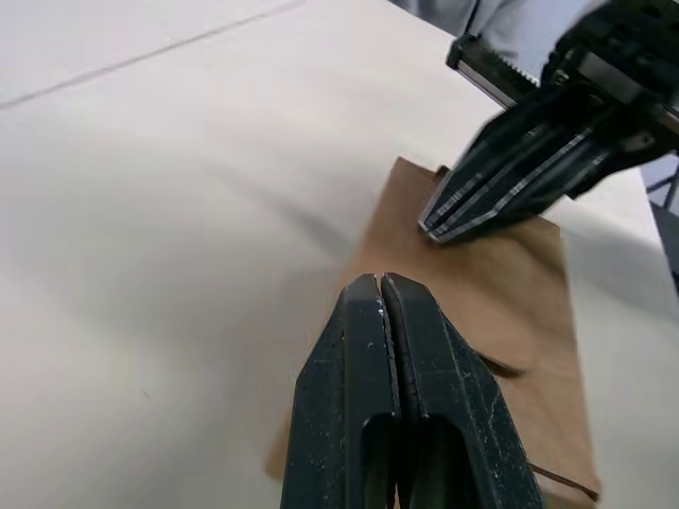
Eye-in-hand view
does the surface at (596, 481) sit further than 4 cm away from the lens
Return a boolean.
Answer:
true
How far do you reckon the surface at (596, 481) is from the surface at (555, 343)? I need it in cm.
Answer:
3.9
The surface at (294, 225) and the surface at (506, 326): which is further from the camera?
Answer:
surface at (294, 225)
What distance is there between the surface at (506, 326) and the surface at (294, 225)? I need it in cm.
Answer:
12.2
Work out how far the surface at (555, 343) is from the camera's viewpoint. I need it in cm.
Answer:
12.1
Depth reading at the surface at (658, 28)? I need it in cm.
Answer:
12.4
Looking at this photo, what's the depth of the surface at (424, 354)? I need it in cm.
Answer:
6.5
